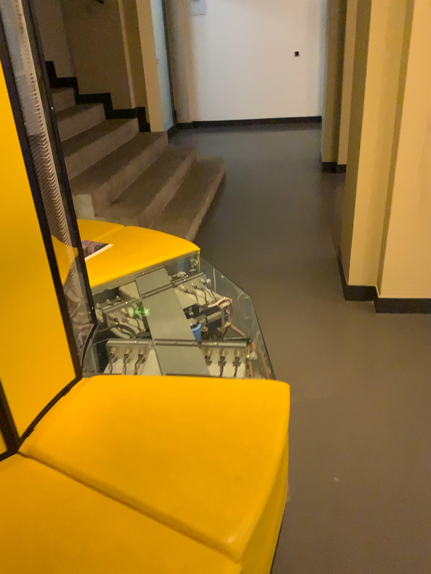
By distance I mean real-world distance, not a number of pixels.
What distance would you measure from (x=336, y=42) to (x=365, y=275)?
3.01 metres

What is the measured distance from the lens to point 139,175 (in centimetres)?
404

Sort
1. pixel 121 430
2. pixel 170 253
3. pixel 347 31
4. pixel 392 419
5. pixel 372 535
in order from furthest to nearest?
pixel 347 31, pixel 170 253, pixel 392 419, pixel 372 535, pixel 121 430

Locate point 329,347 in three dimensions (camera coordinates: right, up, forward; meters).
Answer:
(0.54, -0.31, 2.25)

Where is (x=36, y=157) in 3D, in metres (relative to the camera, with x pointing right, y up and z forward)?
(-0.43, 0.30, 1.15)

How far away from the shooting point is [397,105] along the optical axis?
2053mm

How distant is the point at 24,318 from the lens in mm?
1142

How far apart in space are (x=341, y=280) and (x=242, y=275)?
23.9 inches

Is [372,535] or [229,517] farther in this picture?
[372,535]

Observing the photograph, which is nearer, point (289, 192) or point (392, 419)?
point (392, 419)

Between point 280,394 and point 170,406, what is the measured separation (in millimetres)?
285

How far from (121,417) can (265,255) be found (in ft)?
7.06

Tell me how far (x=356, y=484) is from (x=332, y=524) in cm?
18

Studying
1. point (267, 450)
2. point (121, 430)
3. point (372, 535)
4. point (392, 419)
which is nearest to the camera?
point (267, 450)

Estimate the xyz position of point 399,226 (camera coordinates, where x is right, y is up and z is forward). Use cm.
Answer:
(87, 26, 226)

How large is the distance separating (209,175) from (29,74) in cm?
355

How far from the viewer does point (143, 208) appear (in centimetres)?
353

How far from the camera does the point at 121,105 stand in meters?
4.89

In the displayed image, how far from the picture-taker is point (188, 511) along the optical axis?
0.95 m

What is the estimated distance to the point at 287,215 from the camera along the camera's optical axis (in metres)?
3.85

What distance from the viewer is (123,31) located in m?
4.54

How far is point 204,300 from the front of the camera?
1833mm

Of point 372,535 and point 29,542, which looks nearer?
point 29,542
